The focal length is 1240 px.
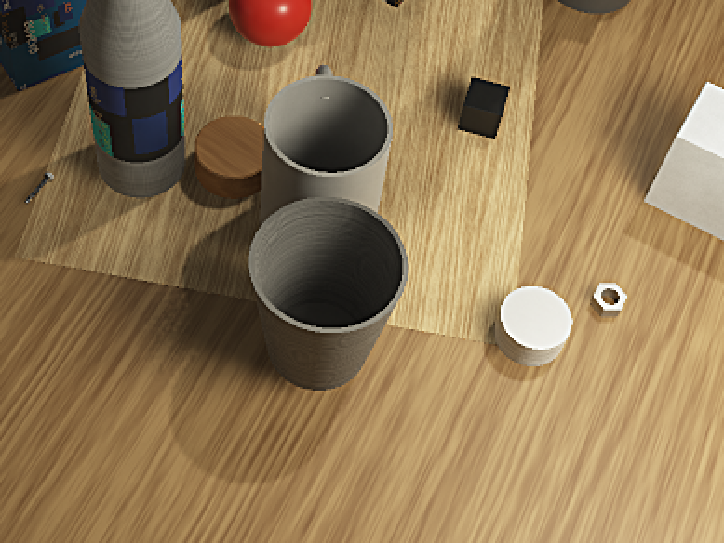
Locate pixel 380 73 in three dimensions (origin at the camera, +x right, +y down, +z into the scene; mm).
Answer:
(14, -146, 907)

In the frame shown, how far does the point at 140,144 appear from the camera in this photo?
78.0cm

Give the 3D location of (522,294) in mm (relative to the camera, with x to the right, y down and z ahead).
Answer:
(101, 15, 791)

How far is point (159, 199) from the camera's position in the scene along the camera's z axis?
0.830m

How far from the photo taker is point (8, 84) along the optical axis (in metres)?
0.870

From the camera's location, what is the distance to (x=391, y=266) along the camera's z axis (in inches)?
28.54

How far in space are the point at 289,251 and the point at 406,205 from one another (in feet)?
0.424

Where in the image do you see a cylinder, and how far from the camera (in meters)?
(533, 326), 0.780 meters

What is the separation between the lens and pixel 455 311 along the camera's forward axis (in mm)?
807

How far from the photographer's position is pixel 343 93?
767mm

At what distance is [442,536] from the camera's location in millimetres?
728

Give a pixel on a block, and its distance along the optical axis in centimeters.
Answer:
(482, 108), 86.2 centimeters

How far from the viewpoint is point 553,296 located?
79.3 centimetres
